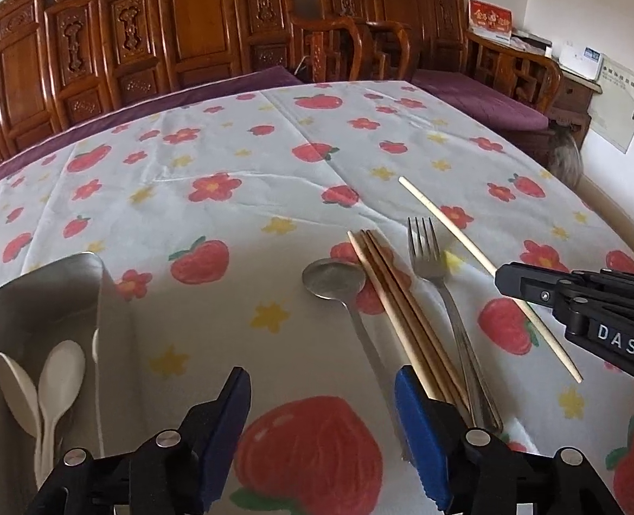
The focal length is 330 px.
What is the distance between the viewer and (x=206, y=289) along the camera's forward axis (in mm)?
232

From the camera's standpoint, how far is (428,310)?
220mm

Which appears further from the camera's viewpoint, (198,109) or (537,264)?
(198,109)

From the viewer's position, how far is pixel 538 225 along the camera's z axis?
0.973 feet

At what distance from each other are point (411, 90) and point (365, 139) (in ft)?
0.952

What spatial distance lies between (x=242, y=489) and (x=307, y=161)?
31.7 centimetres

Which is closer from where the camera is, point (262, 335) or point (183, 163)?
point (262, 335)

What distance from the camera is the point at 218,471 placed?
0.236 feet

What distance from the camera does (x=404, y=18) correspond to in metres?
1.100

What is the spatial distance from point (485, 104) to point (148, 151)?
3.013 feet

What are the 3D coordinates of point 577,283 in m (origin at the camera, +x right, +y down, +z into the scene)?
(0.143, 0.010, 0.142)

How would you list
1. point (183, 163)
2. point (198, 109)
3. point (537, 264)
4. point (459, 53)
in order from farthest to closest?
point (459, 53), point (198, 109), point (183, 163), point (537, 264)

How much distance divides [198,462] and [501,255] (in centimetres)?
27.9

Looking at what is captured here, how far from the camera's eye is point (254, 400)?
0.572ft

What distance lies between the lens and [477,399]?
0.562ft

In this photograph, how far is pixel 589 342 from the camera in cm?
9.8

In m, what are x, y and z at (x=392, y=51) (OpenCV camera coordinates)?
(0.210, -0.596, 0.806)

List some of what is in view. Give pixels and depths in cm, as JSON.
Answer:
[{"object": "metal fork", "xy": [427, 259], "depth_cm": 25.2}, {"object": "metal tray", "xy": [48, 278], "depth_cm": 18.1}, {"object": "metal spoon", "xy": [335, 281], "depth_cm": 23.5}]
